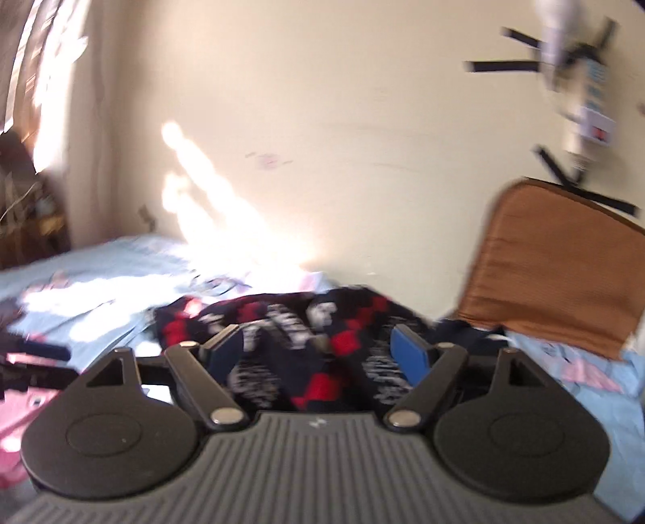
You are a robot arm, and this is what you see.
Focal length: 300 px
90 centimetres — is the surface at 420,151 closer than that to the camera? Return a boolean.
True
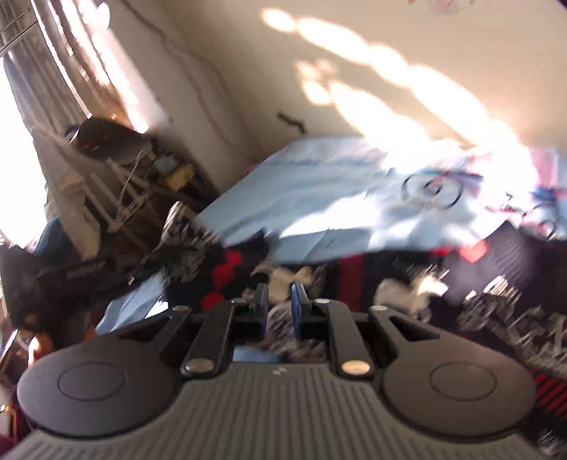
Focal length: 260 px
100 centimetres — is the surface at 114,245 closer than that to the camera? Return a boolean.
True
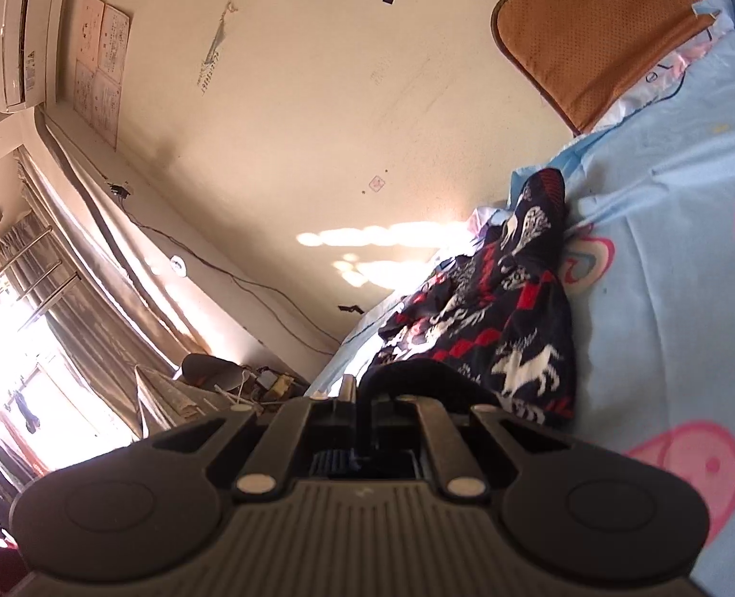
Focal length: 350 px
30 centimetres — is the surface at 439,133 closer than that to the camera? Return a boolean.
False
